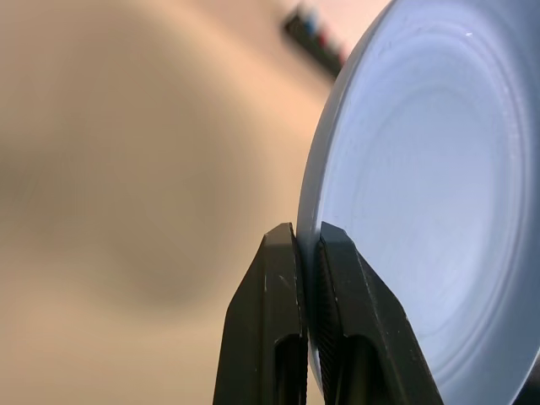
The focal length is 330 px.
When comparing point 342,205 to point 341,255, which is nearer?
point 341,255

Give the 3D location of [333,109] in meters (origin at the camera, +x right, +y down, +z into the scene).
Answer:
(0.015, -0.024, 0.082)

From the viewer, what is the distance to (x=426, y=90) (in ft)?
0.44

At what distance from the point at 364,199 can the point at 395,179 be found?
1.8cm

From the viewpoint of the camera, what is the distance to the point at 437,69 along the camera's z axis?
13.6cm

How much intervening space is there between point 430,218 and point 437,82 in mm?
57

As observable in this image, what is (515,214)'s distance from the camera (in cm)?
19.2

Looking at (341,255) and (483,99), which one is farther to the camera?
(483,99)

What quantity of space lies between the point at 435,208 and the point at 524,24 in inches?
3.88

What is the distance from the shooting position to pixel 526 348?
17.4 cm

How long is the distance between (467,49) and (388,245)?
9.6 cm

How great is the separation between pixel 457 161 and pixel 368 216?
64 millimetres

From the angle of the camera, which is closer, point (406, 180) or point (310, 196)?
point (310, 196)

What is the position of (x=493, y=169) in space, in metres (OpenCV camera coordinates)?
(0.114, -0.019, 0.174)

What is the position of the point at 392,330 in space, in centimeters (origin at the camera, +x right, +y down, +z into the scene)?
(2.2, 2.4, 6.3)

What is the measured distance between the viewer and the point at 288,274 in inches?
2.80

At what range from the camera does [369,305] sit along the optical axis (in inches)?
2.58

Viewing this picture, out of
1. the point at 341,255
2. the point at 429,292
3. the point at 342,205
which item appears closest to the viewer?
the point at 341,255

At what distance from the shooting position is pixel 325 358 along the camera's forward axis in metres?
0.07

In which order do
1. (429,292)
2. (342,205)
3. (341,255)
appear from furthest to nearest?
1. (429,292)
2. (342,205)
3. (341,255)

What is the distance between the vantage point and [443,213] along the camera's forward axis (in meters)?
0.15

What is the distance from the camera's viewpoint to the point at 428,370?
5.8 cm
